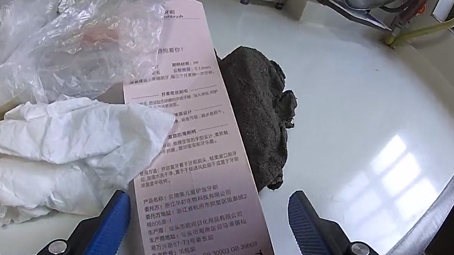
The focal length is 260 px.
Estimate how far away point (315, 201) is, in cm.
15.2
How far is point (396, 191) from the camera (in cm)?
17.5
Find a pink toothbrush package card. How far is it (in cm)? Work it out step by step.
Location: (200, 168)
Edges: (130, 185), (247, 156)
Span in pixels = √((247 - 130)² + (185 - 156)²) = 121 px
Real span ≈ 5.5 cm
Depth = focal length × real span / span in pixels = 260 × 5.5 / 121 = 11.8 cm
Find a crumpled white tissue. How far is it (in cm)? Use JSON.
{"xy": [61, 159], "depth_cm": 10.1}
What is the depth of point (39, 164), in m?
0.100
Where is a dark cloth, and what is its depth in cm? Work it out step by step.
Location: (259, 117)
Edges: (246, 47), (283, 167)
Span in pixels = √((283 - 246)² + (167 - 47)²) = 126 px
Real span ≈ 6.9 cm
Depth = focal length × real span / span in pixels = 260 × 6.9 / 126 = 14.2 cm
